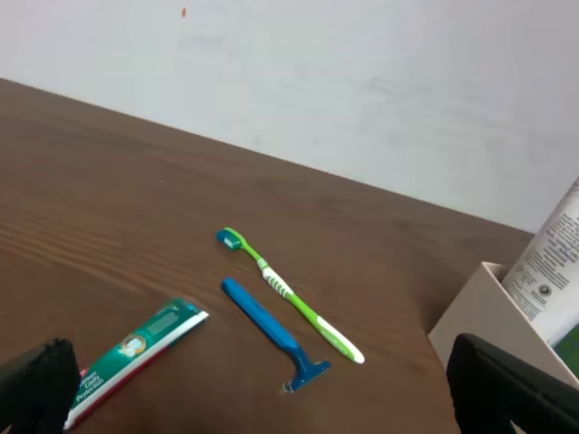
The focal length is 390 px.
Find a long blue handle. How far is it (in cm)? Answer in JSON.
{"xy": [239, 294], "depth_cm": 33.3}
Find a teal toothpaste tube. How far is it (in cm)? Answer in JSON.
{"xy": [180, 317], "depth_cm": 29.6}
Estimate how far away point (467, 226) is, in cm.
58.3
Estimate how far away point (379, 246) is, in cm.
47.3
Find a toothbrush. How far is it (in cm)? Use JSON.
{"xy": [228, 235], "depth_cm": 40.1}
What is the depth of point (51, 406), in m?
0.085
